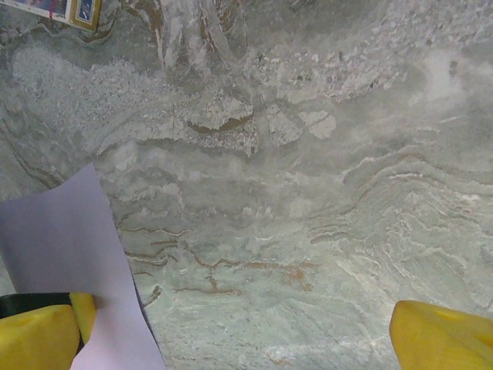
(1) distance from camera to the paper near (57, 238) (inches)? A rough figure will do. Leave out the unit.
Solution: 10
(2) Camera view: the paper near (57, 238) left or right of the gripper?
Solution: left
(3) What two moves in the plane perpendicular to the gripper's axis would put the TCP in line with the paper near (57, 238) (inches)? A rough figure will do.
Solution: left by 6, down by 3
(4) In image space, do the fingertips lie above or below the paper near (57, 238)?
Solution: below
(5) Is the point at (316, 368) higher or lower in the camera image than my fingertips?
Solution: lower
